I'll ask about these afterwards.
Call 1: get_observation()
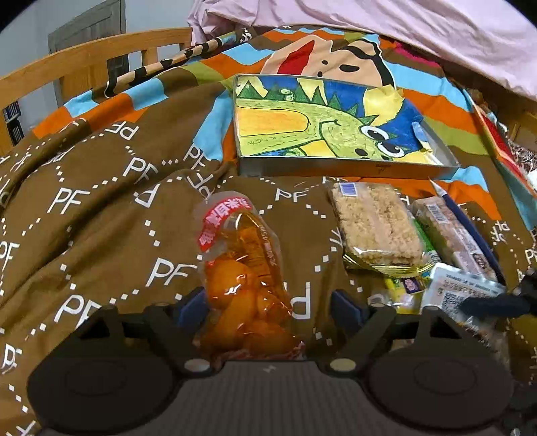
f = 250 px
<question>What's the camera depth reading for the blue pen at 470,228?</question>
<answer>around 20.0 cm</answer>
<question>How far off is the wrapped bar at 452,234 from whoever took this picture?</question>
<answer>around 19.3 cm</answer>
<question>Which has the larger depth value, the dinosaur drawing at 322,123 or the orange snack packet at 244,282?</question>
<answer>the dinosaur drawing</answer>
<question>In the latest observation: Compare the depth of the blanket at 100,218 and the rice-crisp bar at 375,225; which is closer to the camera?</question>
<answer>the blanket</answer>
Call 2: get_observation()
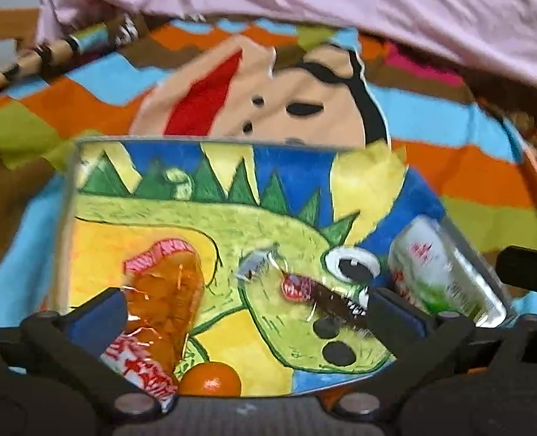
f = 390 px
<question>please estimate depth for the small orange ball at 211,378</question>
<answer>around 19.1 cm</answer>
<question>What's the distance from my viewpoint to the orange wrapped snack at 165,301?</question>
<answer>around 21.9 cm</answer>
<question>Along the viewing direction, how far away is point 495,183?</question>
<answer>around 44.6 cm</answer>
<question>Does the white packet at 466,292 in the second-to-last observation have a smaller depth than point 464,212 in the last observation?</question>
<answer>yep</answer>
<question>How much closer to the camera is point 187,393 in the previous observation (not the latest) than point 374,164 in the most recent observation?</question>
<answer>37.5 cm</answer>
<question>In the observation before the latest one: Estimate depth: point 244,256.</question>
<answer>around 14.5 cm</answer>
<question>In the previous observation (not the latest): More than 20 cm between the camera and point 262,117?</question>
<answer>yep</answer>
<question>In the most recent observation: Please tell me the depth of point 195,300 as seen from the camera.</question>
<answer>around 24.5 cm</answer>
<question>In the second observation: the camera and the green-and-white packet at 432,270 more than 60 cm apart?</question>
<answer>nope</answer>
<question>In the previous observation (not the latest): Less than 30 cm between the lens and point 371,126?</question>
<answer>nope</answer>
